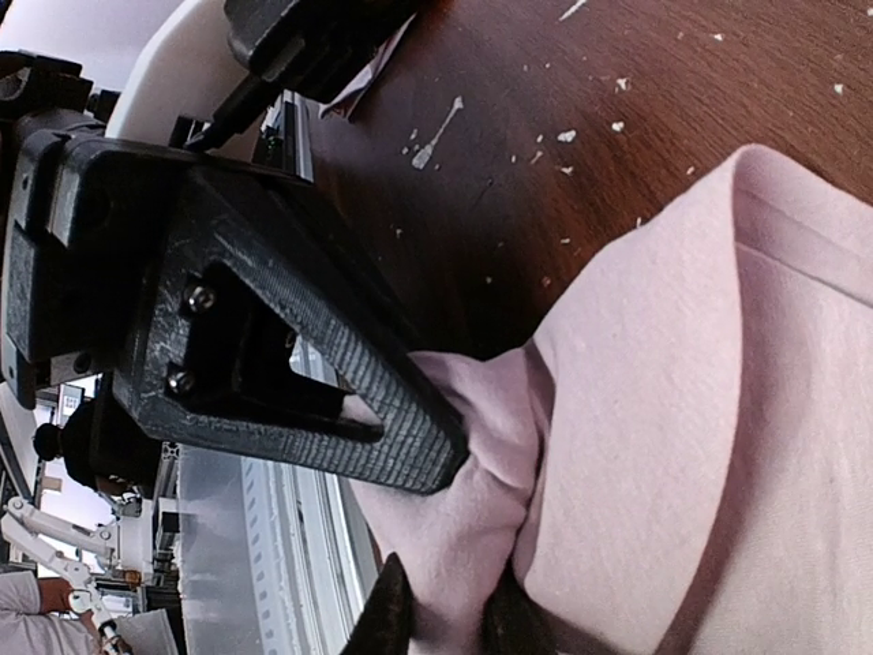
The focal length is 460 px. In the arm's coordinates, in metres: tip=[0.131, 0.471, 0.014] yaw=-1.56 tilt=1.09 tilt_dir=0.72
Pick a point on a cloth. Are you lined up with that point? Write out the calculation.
Cloth: at (669, 471)
Going straight down, the gripper lands at: (481, 567)
Gap right in the picture: about 0.052 m
Gap up in the picture: about 0.020 m
Picture right, in the arm's axes = (cos(yaw), sin(yaw)) = (cos(-1.56), sin(-1.56)) = (0.011, -1.000)
Picture up, in the arm's axes = (-sin(yaw), cos(yaw)) = (1.000, 0.011)
Move = gap right * picture right + gap up * picture up = 0.052 * (0.011, -1.000) + 0.020 * (1.000, 0.011) = (0.021, -0.052) m
New position = tip + move = (0.131, 0.471) + (0.021, -0.052) = (0.152, 0.419) m
Distance to move = sqrt(0.021^2 + (-0.052)^2) = 0.056 m
Lined up (within 0.02 m)? 0.056 >= 0.02, so no
